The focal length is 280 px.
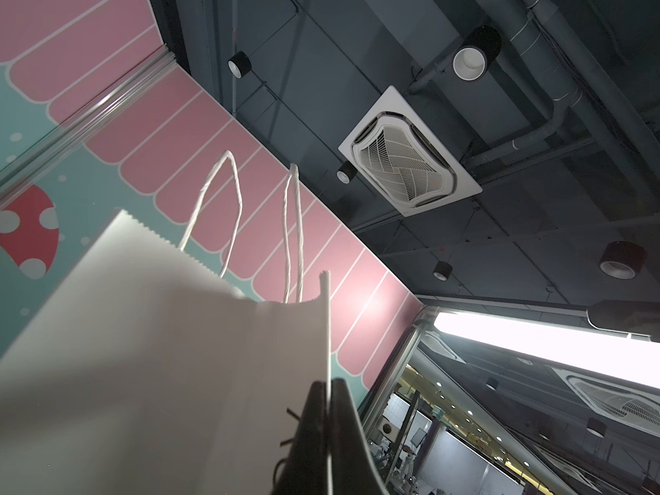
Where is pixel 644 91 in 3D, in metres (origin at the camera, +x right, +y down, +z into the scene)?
(1.649, -0.766, 1.468)

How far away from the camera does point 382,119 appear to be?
2.019 meters

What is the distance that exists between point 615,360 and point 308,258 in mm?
632

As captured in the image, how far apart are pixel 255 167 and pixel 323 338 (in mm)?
728

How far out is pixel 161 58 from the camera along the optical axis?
0.691m

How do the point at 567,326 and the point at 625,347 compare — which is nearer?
the point at 625,347

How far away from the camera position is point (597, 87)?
124.6cm

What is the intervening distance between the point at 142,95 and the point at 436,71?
166.7 cm

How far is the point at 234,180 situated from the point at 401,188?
6.487 feet

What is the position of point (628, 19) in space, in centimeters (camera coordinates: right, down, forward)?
(158.7, -113.9, 147.9)

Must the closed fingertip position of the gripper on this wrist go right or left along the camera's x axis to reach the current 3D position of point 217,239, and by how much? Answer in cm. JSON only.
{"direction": "left", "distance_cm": 29.4}

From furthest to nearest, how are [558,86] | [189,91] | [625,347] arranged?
[558,86] > [189,91] > [625,347]

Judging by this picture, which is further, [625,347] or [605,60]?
[605,60]

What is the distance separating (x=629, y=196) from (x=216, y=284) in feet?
7.922

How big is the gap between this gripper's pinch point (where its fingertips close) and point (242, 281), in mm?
678

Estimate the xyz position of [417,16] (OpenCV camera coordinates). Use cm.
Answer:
(50.6, -126.1, 158.9)

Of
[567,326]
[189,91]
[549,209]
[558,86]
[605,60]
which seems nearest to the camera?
[567,326]

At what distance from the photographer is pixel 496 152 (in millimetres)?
1822

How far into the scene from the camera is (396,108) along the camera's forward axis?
1898 millimetres

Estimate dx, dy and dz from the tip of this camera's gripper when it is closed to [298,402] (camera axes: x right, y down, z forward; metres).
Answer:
(-0.010, 0.009, 0.013)

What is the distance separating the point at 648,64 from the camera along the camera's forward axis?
149.9 cm

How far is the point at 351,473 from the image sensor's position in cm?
6.2

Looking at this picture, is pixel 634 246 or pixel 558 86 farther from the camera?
pixel 634 246

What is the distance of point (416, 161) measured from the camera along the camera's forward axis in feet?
6.951

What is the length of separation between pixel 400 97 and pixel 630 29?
1.218 metres

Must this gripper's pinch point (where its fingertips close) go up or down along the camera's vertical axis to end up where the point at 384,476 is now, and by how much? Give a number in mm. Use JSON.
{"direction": "down", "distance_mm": 419}

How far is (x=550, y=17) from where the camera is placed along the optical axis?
3.830ft
